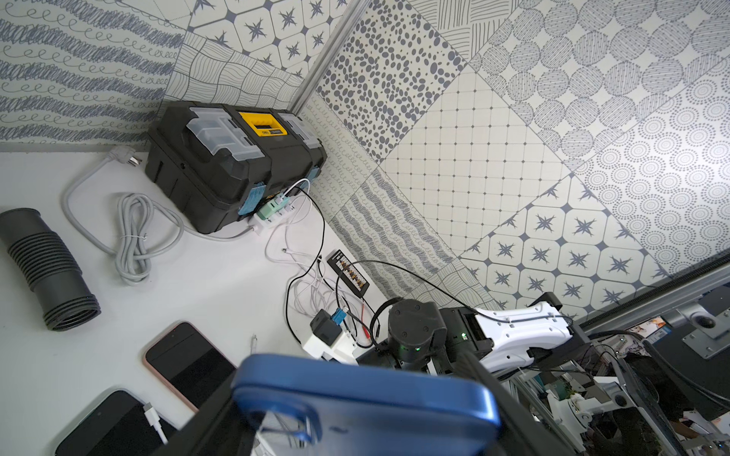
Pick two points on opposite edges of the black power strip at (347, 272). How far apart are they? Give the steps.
Physical span ≈ 14.5 cm
Edge pixels: (332, 254), (365, 292)
Span in the image = √((365 - 332)² + (292 - 254)²) = 50 px
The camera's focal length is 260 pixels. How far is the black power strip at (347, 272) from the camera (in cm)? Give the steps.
Distance from the camera = focal length · physical span / span in the image = 260 · 14.5 / 50 = 75.4 cm
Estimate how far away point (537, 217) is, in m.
0.67
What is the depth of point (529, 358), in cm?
47.0
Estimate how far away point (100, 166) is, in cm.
47.6
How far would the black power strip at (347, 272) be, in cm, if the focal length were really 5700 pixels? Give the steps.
Distance from the camera = focal length · physical span / span in the image = 5700 · 14.5 / 50 = 1653.0 cm
